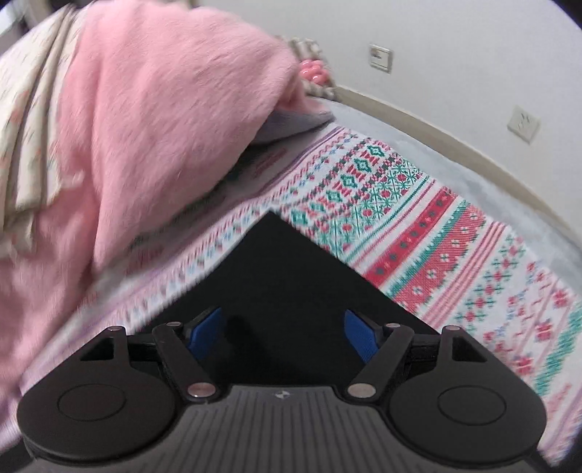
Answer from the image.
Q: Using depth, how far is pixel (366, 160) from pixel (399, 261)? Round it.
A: The estimated distance from pixel (399, 261) to pixel (366, 160) is 9 cm.
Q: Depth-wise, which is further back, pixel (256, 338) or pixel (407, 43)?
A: Of the pair pixel (256, 338) and pixel (407, 43), the one farther out is pixel (407, 43).
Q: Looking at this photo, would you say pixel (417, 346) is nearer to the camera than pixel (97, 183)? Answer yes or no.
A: yes
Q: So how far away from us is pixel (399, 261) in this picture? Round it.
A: Pixel (399, 261) is at a depth of 16 cm.
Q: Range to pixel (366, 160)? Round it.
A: By my estimate, pixel (366, 160) is 20 cm from the camera.
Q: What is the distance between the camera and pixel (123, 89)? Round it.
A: The distance between the lens and pixel (123, 89) is 14 cm.
